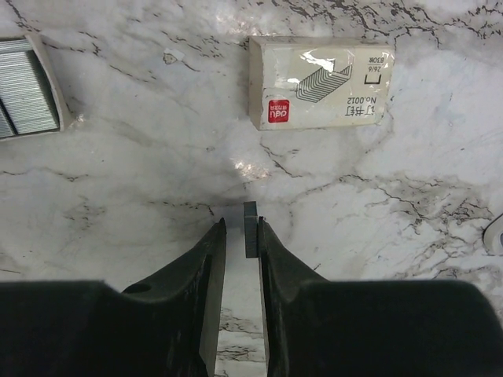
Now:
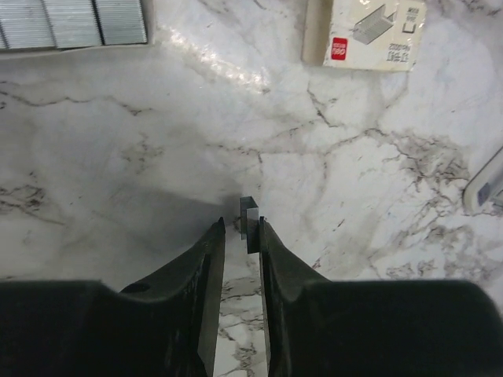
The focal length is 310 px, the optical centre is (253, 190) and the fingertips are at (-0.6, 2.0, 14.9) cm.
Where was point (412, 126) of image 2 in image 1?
[403, 168]
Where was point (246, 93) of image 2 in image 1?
[187, 152]
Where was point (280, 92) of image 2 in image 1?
[226, 148]
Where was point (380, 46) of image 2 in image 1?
[335, 102]
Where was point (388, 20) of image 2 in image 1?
[342, 74]
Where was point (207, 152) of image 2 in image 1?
[152, 209]
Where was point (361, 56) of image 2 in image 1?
[309, 116]
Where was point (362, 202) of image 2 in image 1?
[343, 246]
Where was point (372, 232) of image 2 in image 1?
[358, 274]
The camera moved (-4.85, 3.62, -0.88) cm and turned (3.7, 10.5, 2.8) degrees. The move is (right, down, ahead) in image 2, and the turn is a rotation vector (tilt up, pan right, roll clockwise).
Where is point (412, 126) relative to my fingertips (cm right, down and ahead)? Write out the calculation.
Same point in image 1: (403, 168)
Lens distortion: small
Corrected for the turn = (403, 168) rotated by (-3.7, -10.5, -2.8) degrees = (337, 183)
Shift in x = 337 − 412 = -75 px
Pixels from centre = 337 − 253 = 84 px
Depth = (focal length × move right − pixels from centre × move ahead) / shift = (310 × (-4.85) − 84 × (-0.88)) / (-75) = (-1503.5 − (-73.92)) / (-75) = -1429.58 / (-75) = 19.1 cm
Right of the camera = (x − centre x) × depth / focal length = (412 − 253) × 19.1 / 310 = 9.8 cm
Down from the camera = (y − centre y) × depth / focal length = (126 − 190) × 19.1 / 310 = -3.9 cm
From the fingertips = (right, down, depth) − fingertips = (9.8, -3.9, 19.1) − (-0.6, 2.0, 14.9) = (10.4, -5.9, 4.2) cm
If I closed now, would that point be between the fingertips? no
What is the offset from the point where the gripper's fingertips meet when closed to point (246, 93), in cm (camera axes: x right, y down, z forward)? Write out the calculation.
Same point in image 1: (187, 152)
Lens distortion: small
Corrected for the turn = (187, 152) rotated by (-3.7, -10.5, -2.8) degrees = (124, 175)
Shift in x = 124 − 246 = -122 px
Pixels from centre = 124 − 253 = -129 px
Depth = (focal length × move right − pixels from centre × move ahead) / shift = (310 × (-4.85) − (-129) × (-0.88)) / (-122) = (-1503.5 − 113.52) / (-122) = -1617.02 / (-122) = 13.3 cm
Right of the camera = (x − centre x) × depth / focal length = (246 − 253) × 13.3 / 310 = -0.3 cm
Down from the camera = (y − centre y) × depth / focal length = (93 − 190) × 13.3 / 310 = -4.2 cm
From the fingertips = (right, down, depth) − fingertips = (-0.3, -4.2, 13.3) − (-0.6, 2.0, 14.9) = (0.3, -6.2, -1.6) cm
If I closed now, would that point be between the fingertips? no
